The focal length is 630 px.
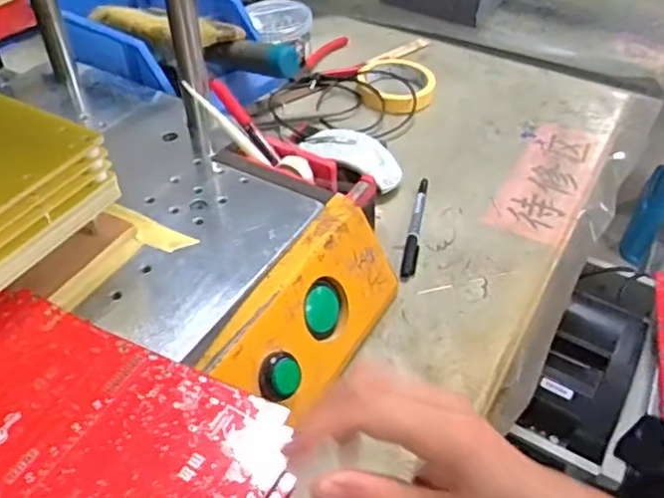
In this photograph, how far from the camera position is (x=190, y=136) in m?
0.572

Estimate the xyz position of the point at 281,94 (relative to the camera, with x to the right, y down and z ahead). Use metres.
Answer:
(-0.063, -0.193, 0.779)

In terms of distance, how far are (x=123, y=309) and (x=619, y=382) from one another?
49.0cm

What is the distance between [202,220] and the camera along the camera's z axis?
0.485 m

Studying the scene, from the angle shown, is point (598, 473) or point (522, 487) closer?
point (522, 487)

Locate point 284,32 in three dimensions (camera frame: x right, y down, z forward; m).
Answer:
(-0.062, -0.283, 0.817)

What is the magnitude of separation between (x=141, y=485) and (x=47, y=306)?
13.8cm

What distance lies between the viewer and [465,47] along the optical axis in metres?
0.841

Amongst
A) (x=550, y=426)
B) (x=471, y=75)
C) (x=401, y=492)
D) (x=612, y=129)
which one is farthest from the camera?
(x=471, y=75)

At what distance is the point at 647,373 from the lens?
629mm

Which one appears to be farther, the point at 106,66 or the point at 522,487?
the point at 106,66

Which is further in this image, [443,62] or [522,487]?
[443,62]

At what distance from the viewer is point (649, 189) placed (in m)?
1.739

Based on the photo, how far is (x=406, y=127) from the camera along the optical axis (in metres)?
0.727

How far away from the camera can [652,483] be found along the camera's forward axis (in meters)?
0.319

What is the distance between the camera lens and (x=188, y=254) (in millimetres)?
461

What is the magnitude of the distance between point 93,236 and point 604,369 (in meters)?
0.505

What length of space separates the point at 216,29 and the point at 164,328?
1.236 ft

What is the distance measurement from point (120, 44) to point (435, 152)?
0.352 metres

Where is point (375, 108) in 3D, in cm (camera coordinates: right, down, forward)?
(5.2, -16.6, 73.8)

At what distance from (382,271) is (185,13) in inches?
10.37

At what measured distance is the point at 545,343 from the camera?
0.518 meters

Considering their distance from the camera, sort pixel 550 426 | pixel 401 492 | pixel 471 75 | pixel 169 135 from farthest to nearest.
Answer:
pixel 471 75 > pixel 550 426 > pixel 169 135 > pixel 401 492
